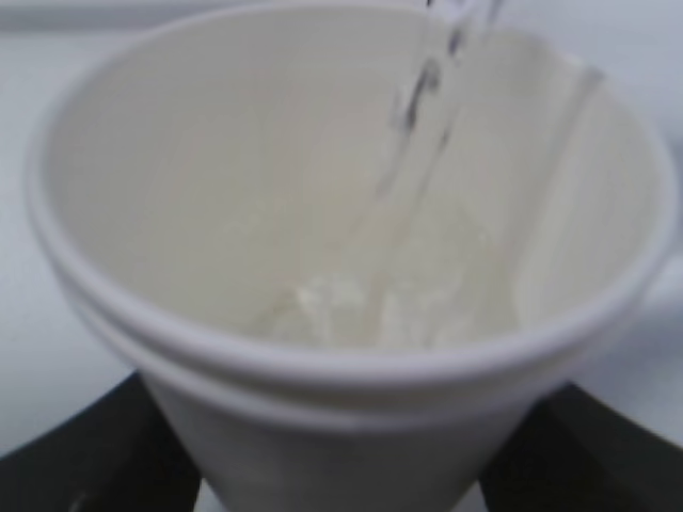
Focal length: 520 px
<question>Estimate how far from the lens point (644, 357) is. A rough figure will do. Spell it out.</question>
<answer>seventeen centimetres</answer>
<question>distance camera point (543, 440)
A rough figure will do. Spell it out.</question>
<answer>eight centimetres</answer>
<question>Guess how far point (19, 228) is from the lens. A rough figure will do. Spell it out.</question>
<answer>twenty centimetres</answer>
<question>From the camera's viewpoint, is point (5, 139) closer in than point (187, 480)?</question>
<answer>no</answer>
